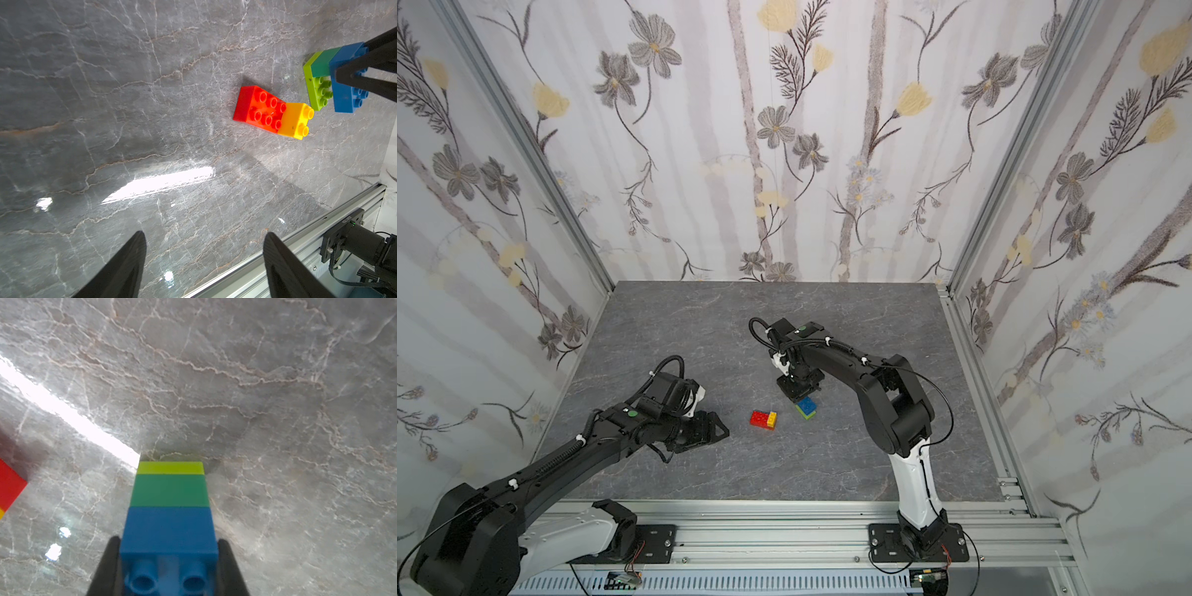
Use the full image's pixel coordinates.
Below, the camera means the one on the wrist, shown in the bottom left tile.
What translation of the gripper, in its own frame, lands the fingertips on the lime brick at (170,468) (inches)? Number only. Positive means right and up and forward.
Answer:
[0.1, 0.5, 1.3]
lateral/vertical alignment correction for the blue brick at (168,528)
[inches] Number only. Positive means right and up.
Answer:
[0.0, 0.6]
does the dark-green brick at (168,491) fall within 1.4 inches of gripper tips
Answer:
yes
